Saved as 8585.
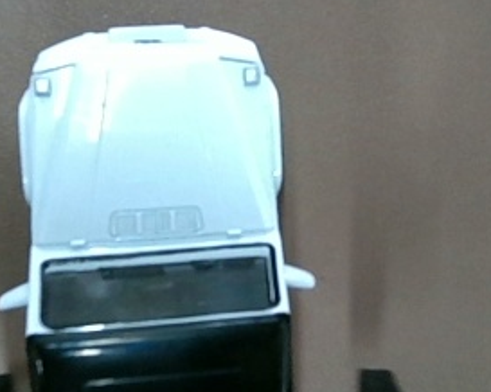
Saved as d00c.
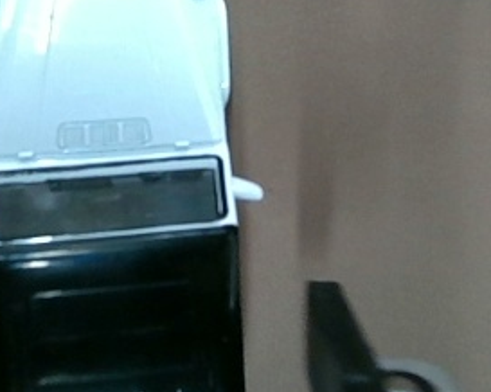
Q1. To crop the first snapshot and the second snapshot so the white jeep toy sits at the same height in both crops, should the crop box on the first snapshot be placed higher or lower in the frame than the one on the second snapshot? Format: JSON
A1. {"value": "lower"}

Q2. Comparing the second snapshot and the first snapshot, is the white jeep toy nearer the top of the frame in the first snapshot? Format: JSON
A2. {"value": "no"}

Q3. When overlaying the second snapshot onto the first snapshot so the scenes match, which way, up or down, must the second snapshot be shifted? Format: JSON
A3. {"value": "down"}

